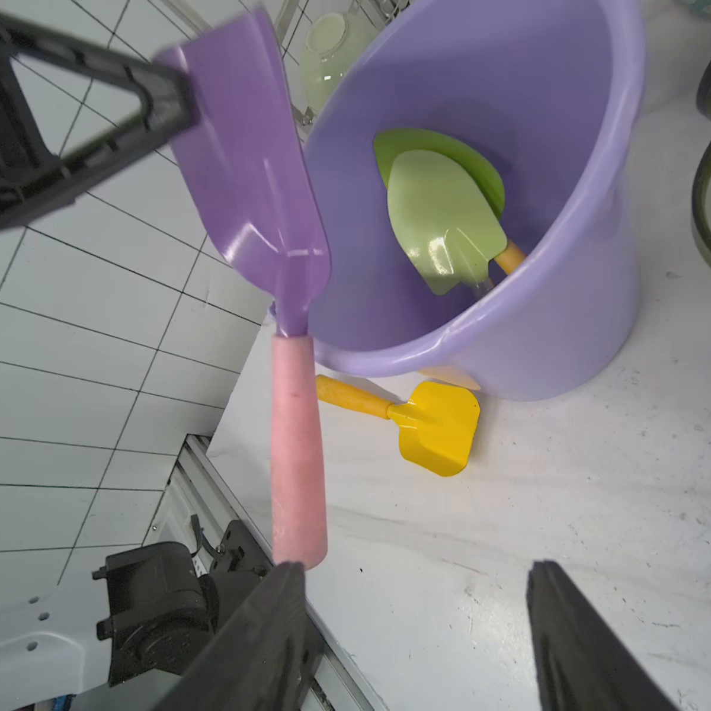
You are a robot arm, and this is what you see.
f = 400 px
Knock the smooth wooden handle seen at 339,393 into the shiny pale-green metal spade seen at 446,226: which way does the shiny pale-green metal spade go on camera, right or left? Right
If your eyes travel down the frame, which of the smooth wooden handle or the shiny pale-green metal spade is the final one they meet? The smooth wooden handle
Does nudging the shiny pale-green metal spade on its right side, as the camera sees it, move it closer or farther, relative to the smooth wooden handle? Closer
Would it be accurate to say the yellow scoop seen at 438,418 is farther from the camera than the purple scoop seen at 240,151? Yes
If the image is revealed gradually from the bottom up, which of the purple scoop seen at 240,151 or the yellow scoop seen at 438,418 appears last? The purple scoop
